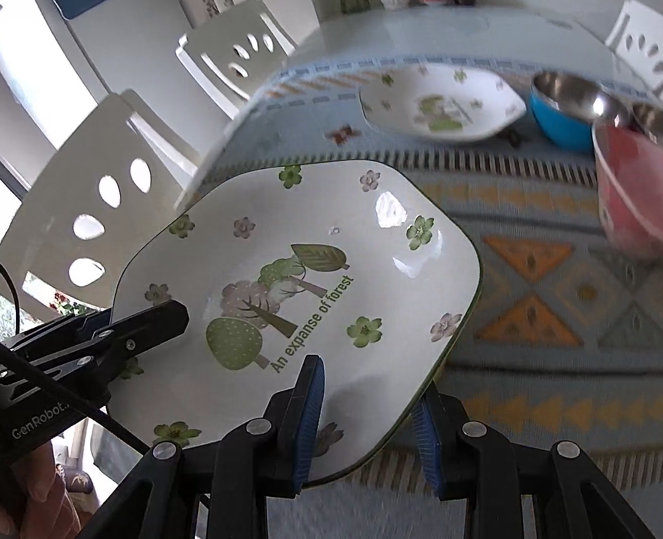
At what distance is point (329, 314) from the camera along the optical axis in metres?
0.15

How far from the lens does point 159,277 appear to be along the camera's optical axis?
0.18 metres

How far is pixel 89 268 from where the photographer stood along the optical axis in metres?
0.36

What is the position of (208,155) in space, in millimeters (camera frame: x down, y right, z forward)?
(-170, -186, 429)

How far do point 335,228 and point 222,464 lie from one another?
0.14 m

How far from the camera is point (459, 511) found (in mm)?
142

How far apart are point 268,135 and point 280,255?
0.949 feet

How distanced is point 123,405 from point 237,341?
76 mm

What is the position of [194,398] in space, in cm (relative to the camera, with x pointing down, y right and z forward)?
(6.5, -7.2, 14.4)

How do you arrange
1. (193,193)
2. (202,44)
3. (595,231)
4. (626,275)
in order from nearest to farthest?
(626,275), (595,231), (193,193), (202,44)

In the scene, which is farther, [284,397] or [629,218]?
[629,218]

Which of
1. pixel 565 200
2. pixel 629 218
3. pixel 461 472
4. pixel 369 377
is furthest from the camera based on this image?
pixel 565 200

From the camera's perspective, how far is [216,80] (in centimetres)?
52.6

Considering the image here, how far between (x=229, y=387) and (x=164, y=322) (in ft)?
0.15

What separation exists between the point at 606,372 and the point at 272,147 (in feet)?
1.39

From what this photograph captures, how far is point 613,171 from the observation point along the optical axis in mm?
203

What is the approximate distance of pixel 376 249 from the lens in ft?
0.53

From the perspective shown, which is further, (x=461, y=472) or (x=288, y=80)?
(x=288, y=80)

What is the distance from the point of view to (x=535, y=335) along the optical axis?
186mm

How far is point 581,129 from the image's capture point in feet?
0.69

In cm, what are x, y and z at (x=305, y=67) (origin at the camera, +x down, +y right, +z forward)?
(-38.6, -5.8, 51.9)

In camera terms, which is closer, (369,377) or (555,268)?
(369,377)
